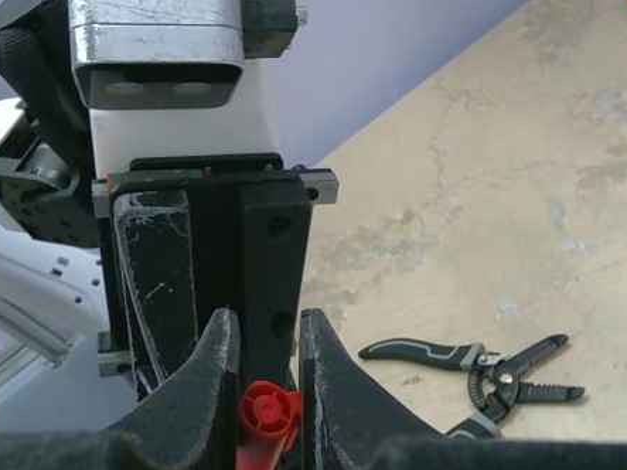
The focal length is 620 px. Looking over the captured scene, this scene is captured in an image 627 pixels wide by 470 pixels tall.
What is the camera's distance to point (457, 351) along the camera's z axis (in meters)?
0.45

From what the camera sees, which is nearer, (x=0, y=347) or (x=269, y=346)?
(x=269, y=346)

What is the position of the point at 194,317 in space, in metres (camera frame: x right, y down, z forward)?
(-0.037, 0.026, 0.188)

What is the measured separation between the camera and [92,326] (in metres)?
0.45

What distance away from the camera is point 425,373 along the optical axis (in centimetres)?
47.2

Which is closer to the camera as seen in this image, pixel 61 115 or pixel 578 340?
pixel 61 115

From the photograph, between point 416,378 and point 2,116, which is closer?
point 2,116

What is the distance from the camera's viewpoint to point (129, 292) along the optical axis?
7.35 inches

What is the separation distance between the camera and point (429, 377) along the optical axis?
0.47 metres

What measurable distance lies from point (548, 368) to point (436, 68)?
43.0cm

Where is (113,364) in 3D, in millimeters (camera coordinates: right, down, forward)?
(-76, 49, 228)

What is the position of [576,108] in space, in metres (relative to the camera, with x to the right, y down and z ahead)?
(0.233, -0.112, 0.562)

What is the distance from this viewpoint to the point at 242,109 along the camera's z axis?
0.19m

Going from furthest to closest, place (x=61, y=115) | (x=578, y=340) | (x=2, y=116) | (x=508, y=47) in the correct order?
1. (x=508, y=47)
2. (x=578, y=340)
3. (x=2, y=116)
4. (x=61, y=115)

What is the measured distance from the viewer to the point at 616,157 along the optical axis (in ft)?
1.65

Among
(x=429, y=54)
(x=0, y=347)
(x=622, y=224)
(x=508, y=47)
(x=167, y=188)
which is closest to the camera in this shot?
(x=167, y=188)

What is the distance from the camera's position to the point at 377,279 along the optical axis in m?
0.56

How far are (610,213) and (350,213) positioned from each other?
25.6cm

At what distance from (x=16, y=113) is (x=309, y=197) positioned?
218 mm

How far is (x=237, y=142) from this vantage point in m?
0.20

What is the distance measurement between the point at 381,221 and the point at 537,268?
0.17 m

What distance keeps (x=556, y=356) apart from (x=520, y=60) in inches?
13.89

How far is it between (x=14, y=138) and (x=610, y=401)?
37.9cm
